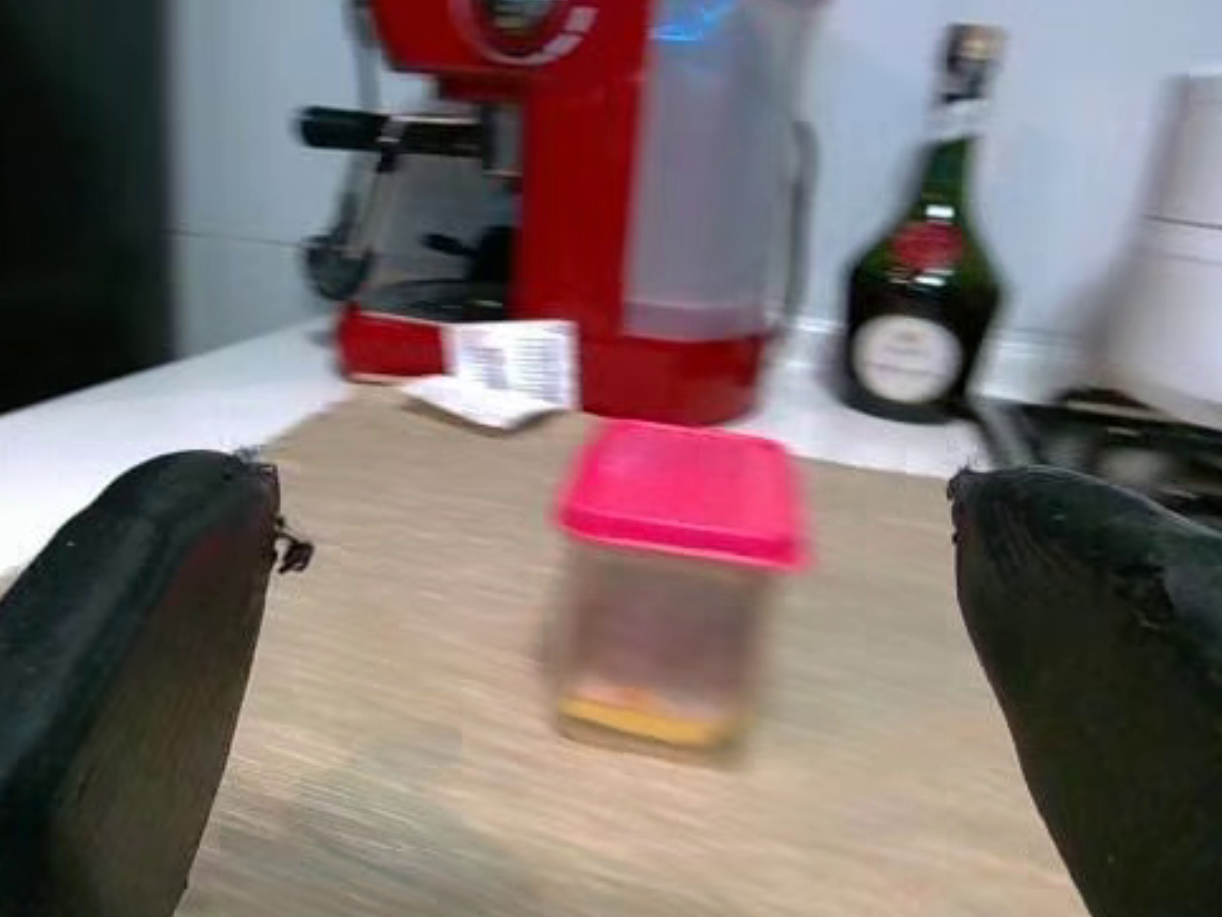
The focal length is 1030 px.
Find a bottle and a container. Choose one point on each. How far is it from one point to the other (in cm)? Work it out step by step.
Bottle: at (922, 291), depth ~ 61.9 cm
Container: at (680, 516), depth ~ 25.3 cm
Offset across the image ~ 21.7 cm
Depth offset = 61.9 - 25.3 = 36.6 cm
Distance = sqrt(offset across the image**2 + depth offset**2) = sqrt(21.7**2 + 36.6**2) = 42.5 cm
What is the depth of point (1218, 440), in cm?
49.8
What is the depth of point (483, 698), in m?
0.286
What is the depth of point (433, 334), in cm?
59.7
